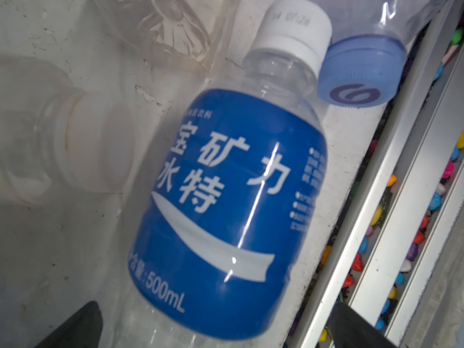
Input: Which way, left or right in the camera view, would the large crumpled bottle near 359,74 need to slide to close the horizontal gap with the blue-labelled bottle near 229,215?
Output: left
Input: Splitting the image with a vertical line between the large crumpled bottle near 359,74 and the blue-labelled bottle near 229,215, is the blue-labelled bottle near 229,215 in the right or left part?
Output: left
